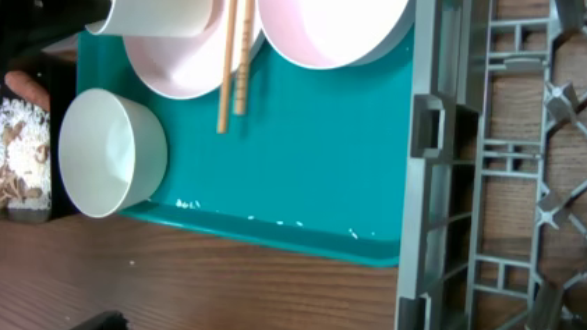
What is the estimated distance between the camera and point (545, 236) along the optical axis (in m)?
0.26

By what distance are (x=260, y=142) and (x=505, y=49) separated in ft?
0.67

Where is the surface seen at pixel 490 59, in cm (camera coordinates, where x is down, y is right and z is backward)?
(-6.3, 11.7, -25.9)

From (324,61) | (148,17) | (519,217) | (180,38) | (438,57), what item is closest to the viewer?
(438,57)

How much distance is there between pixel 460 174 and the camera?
10.65 inches

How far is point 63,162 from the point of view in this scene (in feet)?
1.55

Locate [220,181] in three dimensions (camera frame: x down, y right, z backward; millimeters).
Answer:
(15, -63, -413)

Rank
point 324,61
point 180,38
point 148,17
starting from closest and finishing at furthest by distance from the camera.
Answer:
1. point 324,61
2. point 148,17
3. point 180,38

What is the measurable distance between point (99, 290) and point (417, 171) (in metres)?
0.44

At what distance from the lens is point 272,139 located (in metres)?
0.38

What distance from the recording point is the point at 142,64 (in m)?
0.45

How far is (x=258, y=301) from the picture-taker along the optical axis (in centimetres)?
39.0

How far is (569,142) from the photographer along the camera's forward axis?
0.811 feet

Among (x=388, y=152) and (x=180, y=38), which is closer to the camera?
(x=388, y=152)

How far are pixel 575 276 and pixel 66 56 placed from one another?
54.8 cm

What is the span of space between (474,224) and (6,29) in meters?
0.33

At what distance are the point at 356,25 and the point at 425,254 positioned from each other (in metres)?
0.17

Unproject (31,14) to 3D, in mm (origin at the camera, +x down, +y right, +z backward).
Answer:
(-101, -174, -324)

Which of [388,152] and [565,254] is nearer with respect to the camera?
[565,254]

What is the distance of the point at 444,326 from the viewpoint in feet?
0.75

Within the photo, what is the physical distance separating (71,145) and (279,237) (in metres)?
0.25

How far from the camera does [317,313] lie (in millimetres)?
354
